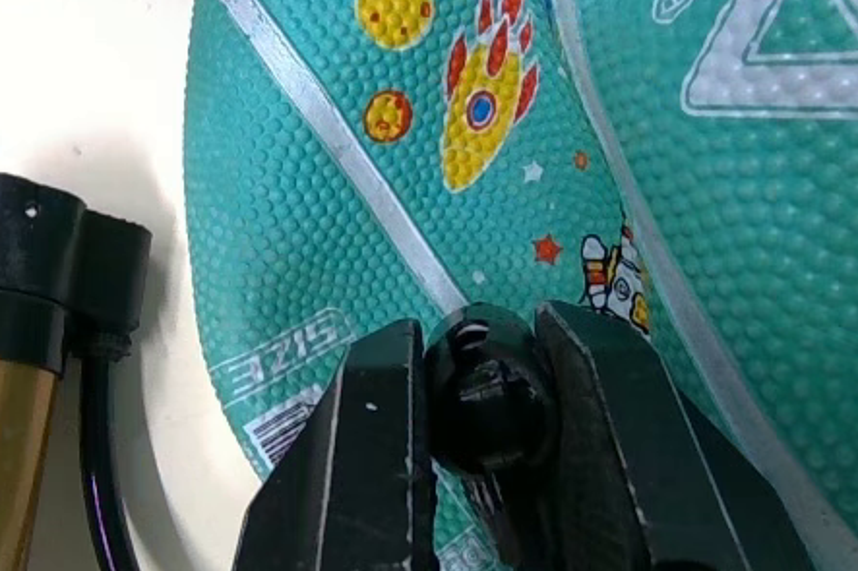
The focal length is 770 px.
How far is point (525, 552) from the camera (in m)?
0.094
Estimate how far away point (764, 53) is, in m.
0.077
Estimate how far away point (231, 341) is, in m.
0.122
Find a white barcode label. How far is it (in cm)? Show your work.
Location: (264, 436)
Opposite edges: (256, 448), (318, 387)
Span in pixels = sqrt((318 - 256)**2 + (448 - 387)**2) = 87 px
True span ~ 1.4 cm
Distance from the camera = focal length * true span / span in pixels = 770 * 1.4 / 87 = 12.4 cm
